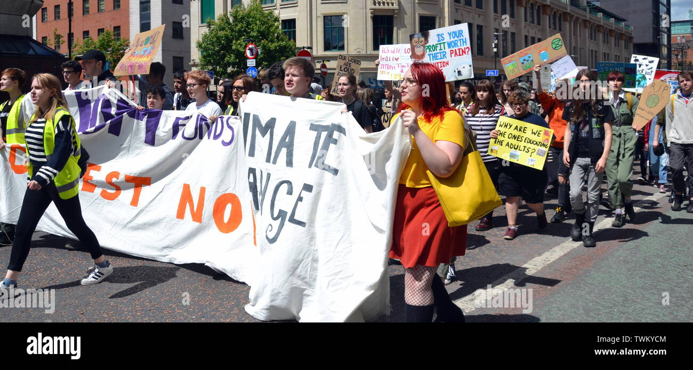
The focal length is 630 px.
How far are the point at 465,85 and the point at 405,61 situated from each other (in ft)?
4.37

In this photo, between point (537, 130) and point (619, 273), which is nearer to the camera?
point (619, 273)

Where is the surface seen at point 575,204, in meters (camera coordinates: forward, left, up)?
(6.84, -2.49, -0.21)

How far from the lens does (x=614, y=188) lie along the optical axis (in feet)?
25.7

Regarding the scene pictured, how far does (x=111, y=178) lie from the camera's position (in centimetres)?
639

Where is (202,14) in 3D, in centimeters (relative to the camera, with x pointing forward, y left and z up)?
(5331, 1221, 1440)

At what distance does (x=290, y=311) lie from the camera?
13.8 feet

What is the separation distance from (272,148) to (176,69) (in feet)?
174

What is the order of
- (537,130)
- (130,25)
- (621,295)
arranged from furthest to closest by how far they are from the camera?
(130,25), (537,130), (621,295)

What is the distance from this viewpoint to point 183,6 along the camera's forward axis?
58.3m

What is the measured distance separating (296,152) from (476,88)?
4042 millimetres

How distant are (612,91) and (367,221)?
5542mm

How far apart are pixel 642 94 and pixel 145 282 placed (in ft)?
23.7

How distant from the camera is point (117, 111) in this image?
6.51 metres

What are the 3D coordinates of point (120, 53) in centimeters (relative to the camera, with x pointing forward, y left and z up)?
(5266, 1888, 1101)

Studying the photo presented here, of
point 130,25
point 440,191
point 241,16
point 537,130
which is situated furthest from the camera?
point 130,25

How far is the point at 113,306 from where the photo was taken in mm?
4676

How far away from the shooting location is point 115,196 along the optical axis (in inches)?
250

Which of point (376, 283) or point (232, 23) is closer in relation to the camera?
point (376, 283)

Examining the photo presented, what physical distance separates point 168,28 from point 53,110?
178 ft

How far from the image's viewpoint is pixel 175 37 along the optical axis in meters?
56.3

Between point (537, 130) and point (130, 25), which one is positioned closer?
point (537, 130)

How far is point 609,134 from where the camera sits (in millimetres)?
6617
